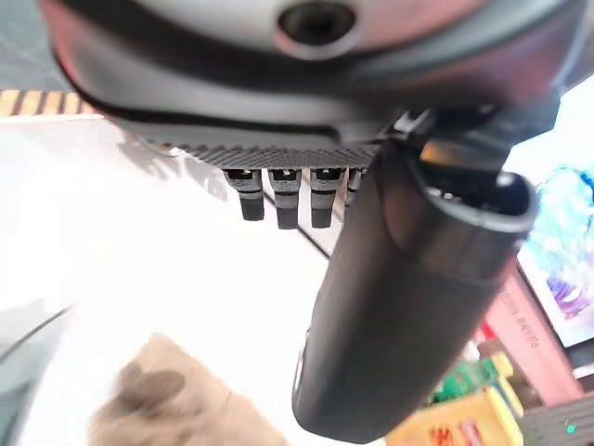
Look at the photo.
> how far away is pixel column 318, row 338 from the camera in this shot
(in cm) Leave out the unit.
8.8
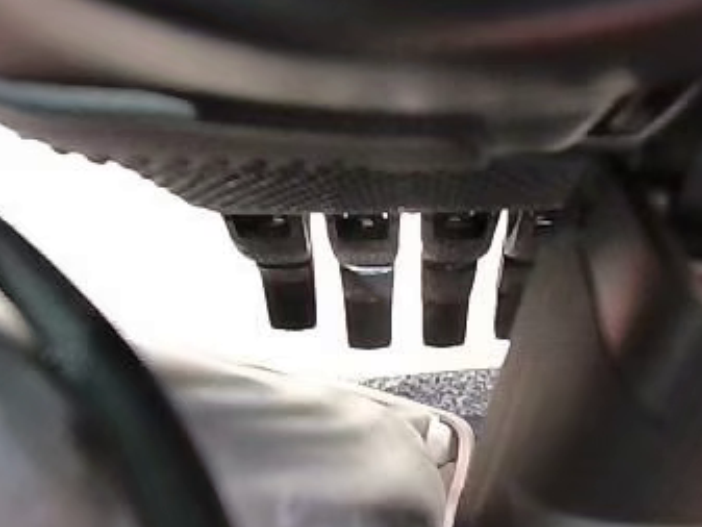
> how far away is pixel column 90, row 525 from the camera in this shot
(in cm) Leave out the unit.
6.5
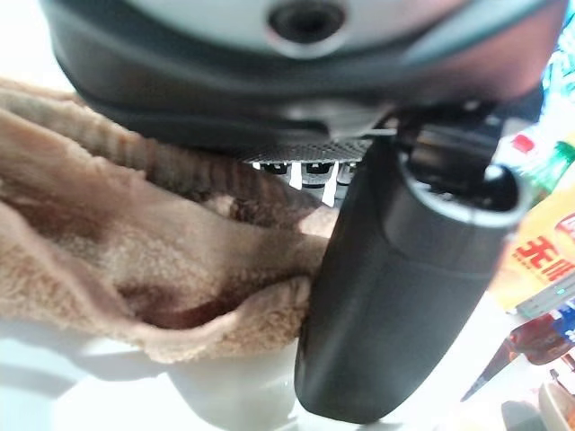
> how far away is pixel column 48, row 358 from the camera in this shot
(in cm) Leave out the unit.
8.6
